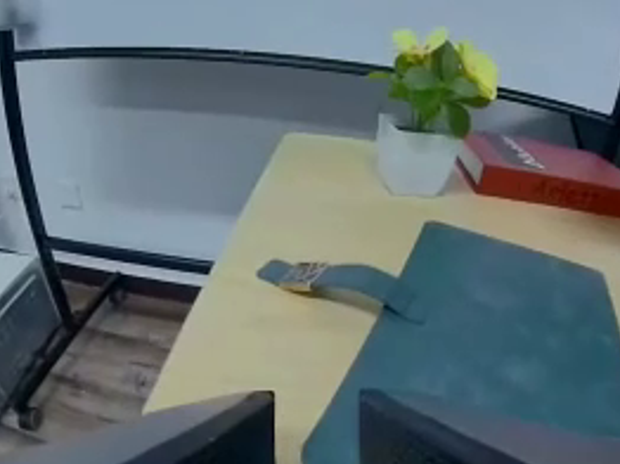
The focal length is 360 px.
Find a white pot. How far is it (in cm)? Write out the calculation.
Pixel: (417, 162)
Edge pixels: (399, 192), (419, 133)
Size in the image = sqrt((419 - 399)**2 + (192 - 133)**2) = 62 px
Actual size ~ 6.2 cm
Distance = focal length * actual size / size in the image = 360 * 6.2 / 62 = 36.0 cm
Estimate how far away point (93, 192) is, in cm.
103.8
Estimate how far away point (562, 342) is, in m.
0.18
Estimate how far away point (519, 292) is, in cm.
21.7
